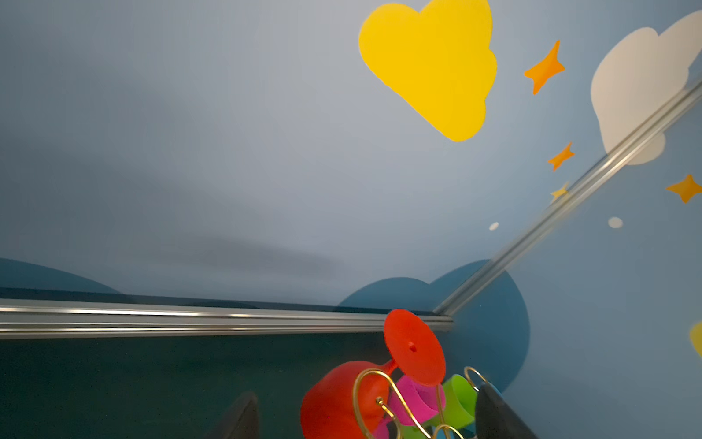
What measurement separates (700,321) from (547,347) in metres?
0.29

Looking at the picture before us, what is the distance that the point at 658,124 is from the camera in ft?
2.03

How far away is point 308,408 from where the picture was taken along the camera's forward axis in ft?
1.11

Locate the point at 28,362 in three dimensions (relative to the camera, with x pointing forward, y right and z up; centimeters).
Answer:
(37.0, -38.3, -15.8)

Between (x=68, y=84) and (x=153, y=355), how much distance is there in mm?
352

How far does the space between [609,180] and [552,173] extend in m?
0.20

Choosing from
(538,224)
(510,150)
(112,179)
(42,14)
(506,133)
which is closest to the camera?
(42,14)

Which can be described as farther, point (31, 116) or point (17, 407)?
point (17, 407)

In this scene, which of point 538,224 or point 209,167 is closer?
point 209,167

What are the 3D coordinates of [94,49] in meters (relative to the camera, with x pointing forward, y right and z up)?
(0.247, -0.199, 0.124)

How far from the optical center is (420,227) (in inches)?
22.92

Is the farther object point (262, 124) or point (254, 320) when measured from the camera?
point (254, 320)

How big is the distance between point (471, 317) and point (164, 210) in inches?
32.58

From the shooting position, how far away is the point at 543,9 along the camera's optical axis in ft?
1.16

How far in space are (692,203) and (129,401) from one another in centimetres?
104.3

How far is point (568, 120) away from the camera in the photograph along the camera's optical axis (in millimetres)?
519

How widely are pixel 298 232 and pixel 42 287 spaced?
30.9 cm

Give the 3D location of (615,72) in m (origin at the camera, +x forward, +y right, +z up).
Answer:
(0.475, 0.441, 0.228)

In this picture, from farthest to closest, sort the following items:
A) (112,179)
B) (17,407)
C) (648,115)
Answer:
1. (648,115)
2. (17,407)
3. (112,179)

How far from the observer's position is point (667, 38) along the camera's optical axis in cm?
46.1

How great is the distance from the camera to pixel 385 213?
0.52 m

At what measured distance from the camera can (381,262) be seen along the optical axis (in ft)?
2.05

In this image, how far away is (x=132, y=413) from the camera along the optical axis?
390mm
